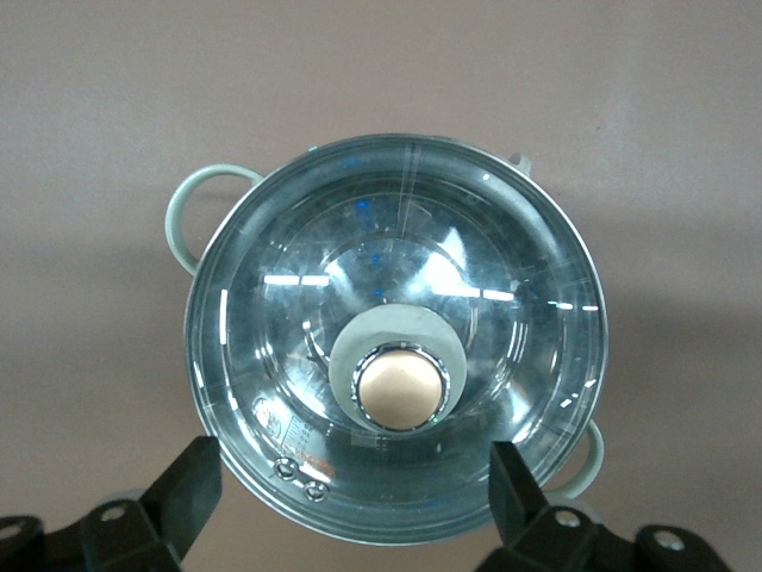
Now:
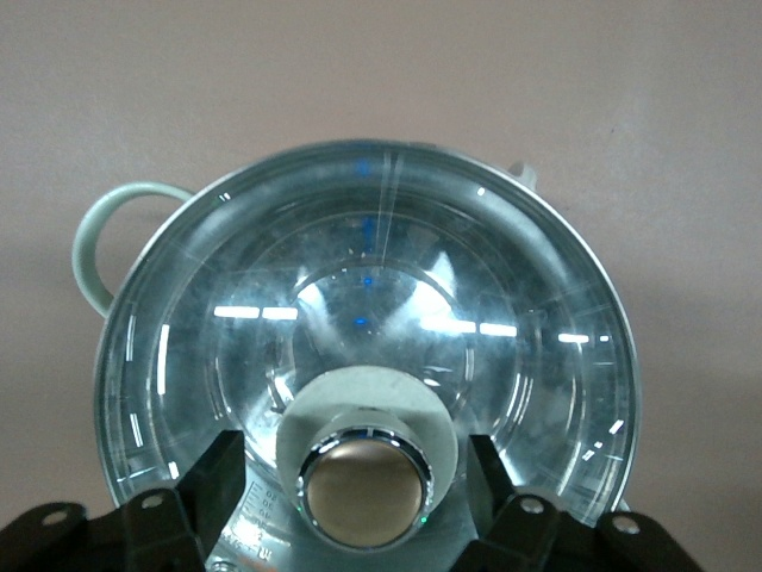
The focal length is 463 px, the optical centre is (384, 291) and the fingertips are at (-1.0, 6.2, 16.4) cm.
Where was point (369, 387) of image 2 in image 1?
[401, 320]
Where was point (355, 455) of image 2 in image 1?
[393, 361]
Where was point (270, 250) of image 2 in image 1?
[309, 226]
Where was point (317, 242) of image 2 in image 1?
[348, 218]
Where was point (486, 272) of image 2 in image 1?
[489, 245]
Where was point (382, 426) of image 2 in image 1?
[413, 341]
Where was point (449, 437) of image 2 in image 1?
[461, 359]
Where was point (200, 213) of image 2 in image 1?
[264, 193]
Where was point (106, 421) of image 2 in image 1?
[192, 363]
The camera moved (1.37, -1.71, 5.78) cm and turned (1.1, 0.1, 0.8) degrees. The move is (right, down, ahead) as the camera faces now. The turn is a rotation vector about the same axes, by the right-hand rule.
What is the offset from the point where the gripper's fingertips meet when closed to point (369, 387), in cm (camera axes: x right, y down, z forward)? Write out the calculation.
Same point in image 1: (401, 320)
Lens distortion: small
Without the rotation = (401, 320) rotated by (-1.1, -0.1, -0.8) degrees = (401, 329)
Shift in y = 329 - 387 = -58 px
Pixels from centre = 329 - 291 = 38 px
Depth = (focal length * move down - pixels from centre * move ahead) / shift = (463 * (-1.71) - 38 * 5.78) / (-58) = (-791.73 - 219.64) / (-58) = -1011.37 / (-58) = 17.4 cm
Right of the camera = (x - centre x) * depth / focal length = (369 - 384) * 17.4 / 463 = -0.6 cm
Down from the camera = (y - centre y) * depth / focal length = (387 - 291) * 17.4 / 463 = 3.6 cm
Offset = (right, down, depth) - fingertips = (-0.6, 3.6, 17.4) - (-1.0, 6.2, 16.4) = (0.4, -2.6, 1.0) cm
Would closing now pinch that exact spot? no
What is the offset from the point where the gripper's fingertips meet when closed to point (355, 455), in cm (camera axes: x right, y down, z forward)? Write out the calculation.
Same point in image 1: (393, 361)
Lens distortion: small
Without the rotation = (393, 361) rotated by (-1.1, -0.1, -0.8) degrees = (393, 370)
Shift in y = 370 - 455 = -85 px
Pixels from centre = 370 - 291 = 79 px
Depth = (focal length * move down - pixels from centre * move ahead) / shift = (463 * (-1.71) - 79 * 5.78) / (-85) = (-791.73 - 456.62) / (-85) = -1248.35 / (-85) = 14.7 cm
Right of the camera = (x - centre x) * depth / focal length = (355 - 384) * 14.7 / 463 = -0.9 cm
Down from the camera = (y - centre y) * depth / focal length = (455 - 291) * 14.7 / 463 = 5.2 cm
Offset = (right, down, depth) - fingertips = (-0.9, 5.2, 14.7) - (-1.0, 6.2, 16.4) = (0.1, -1.0, -1.7) cm
Would closing now pinch that exact spot? maybe
